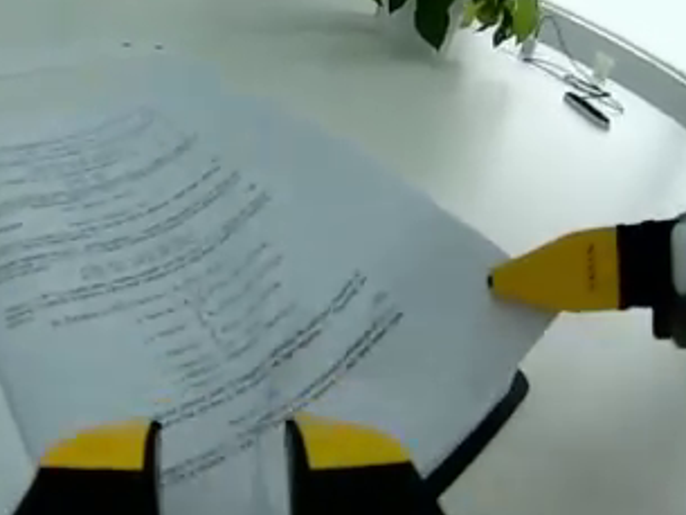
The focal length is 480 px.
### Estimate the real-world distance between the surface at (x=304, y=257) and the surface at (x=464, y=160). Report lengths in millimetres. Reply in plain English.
The surface at (x=304, y=257) and the surface at (x=464, y=160) are 237 millimetres apart.

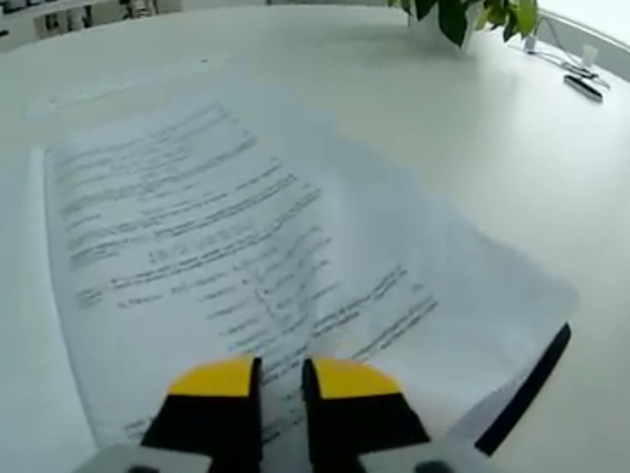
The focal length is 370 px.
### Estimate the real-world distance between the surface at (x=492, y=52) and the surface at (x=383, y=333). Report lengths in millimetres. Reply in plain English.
The surface at (x=492, y=52) and the surface at (x=383, y=333) are 829 millimetres apart.

